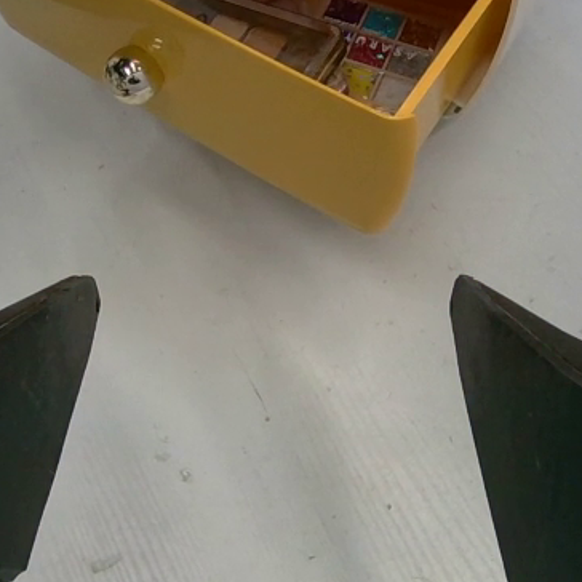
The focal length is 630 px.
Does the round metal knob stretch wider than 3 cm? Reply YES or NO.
NO.

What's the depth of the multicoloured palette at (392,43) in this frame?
29.3 cm.

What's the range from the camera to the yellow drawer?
22.0 cm.

